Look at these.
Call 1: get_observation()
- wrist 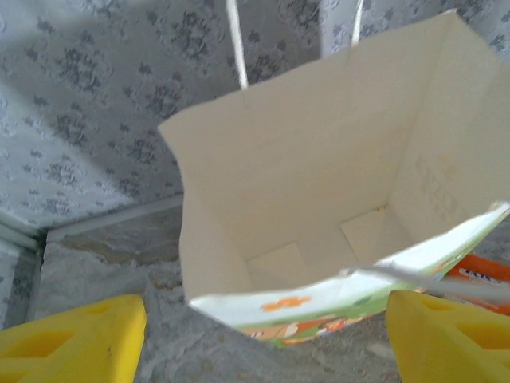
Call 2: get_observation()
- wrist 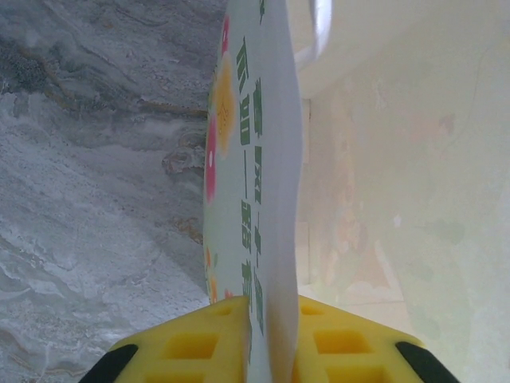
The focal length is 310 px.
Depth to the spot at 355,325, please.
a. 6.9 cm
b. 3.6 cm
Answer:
a
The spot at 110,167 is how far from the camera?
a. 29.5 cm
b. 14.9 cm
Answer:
a
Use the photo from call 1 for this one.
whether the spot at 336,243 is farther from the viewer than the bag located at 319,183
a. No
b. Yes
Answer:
b
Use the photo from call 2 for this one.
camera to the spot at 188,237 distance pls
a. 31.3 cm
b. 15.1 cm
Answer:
a
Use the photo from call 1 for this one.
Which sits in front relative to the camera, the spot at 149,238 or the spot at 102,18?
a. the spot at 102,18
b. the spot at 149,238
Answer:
a
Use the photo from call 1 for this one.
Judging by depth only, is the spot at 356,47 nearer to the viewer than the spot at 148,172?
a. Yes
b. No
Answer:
a
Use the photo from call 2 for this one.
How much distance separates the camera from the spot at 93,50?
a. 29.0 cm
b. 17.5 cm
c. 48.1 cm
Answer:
a
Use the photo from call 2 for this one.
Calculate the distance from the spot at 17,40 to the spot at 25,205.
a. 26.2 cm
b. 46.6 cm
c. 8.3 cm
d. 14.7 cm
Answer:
d
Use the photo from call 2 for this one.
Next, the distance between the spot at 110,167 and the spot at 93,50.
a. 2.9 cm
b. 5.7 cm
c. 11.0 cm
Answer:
c
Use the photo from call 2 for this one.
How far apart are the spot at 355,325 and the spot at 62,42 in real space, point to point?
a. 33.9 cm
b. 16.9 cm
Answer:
a
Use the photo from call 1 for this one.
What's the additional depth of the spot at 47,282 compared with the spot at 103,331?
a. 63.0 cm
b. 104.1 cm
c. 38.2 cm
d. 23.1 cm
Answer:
c
